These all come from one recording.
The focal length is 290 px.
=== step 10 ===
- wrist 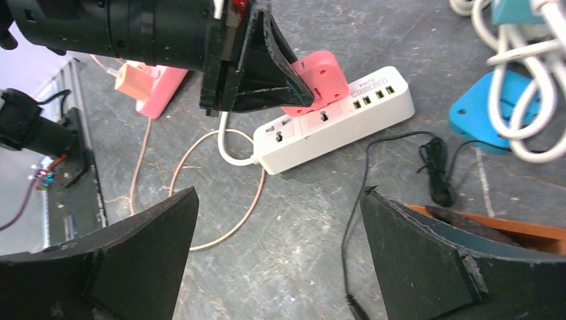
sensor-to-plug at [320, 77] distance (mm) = 249
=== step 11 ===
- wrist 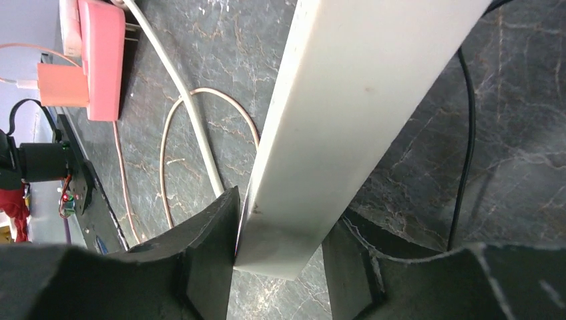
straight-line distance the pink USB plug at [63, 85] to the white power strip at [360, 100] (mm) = 343
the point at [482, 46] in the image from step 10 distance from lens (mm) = 279
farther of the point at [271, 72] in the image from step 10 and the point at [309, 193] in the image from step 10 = point at [309, 193] in the image from step 10
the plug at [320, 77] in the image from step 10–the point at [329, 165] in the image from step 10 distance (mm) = 95
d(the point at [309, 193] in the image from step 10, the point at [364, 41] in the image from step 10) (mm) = 195
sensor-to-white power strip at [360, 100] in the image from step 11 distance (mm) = 73
